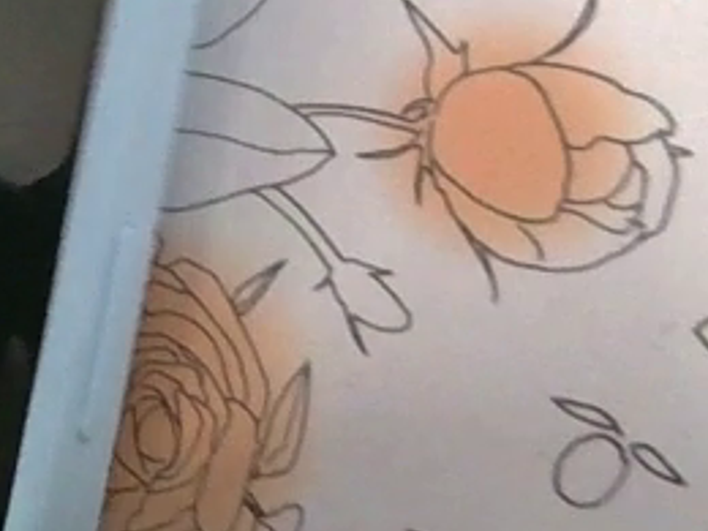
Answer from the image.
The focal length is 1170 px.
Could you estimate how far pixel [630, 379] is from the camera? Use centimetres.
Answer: Close to 9.0 cm.
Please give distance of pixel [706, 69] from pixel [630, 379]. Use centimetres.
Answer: Straight line: 2.3 cm.
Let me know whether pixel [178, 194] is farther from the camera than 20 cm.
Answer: No
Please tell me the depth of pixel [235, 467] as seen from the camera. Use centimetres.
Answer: Roughly 9.8 cm.
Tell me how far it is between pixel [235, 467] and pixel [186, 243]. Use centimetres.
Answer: approx 2.0 cm
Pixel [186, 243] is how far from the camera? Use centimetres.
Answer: I'd say 10.2 cm.
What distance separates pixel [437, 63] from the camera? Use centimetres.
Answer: Close to 9.8 cm.
